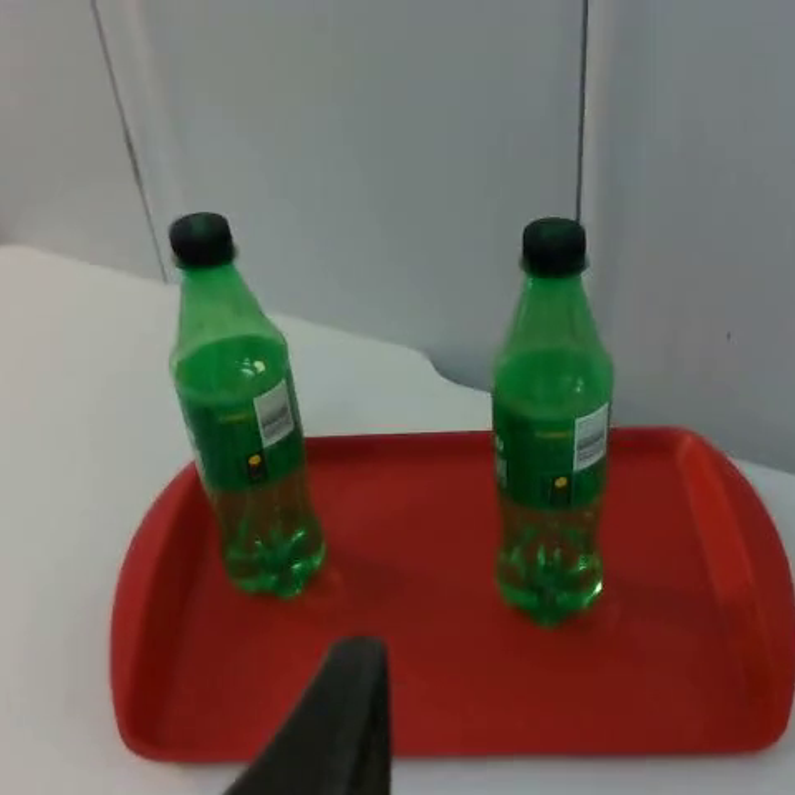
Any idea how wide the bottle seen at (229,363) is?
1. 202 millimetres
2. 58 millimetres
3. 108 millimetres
2
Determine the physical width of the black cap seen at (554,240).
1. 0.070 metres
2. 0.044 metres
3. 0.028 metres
3
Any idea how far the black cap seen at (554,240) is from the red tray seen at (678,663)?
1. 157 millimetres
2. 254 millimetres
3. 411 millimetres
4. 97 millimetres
2
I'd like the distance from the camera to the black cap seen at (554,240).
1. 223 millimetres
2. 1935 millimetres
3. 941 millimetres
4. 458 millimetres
4
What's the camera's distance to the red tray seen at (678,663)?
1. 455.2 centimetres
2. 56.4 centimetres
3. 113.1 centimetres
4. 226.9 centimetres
2
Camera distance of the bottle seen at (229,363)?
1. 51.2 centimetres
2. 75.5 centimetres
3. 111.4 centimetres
1
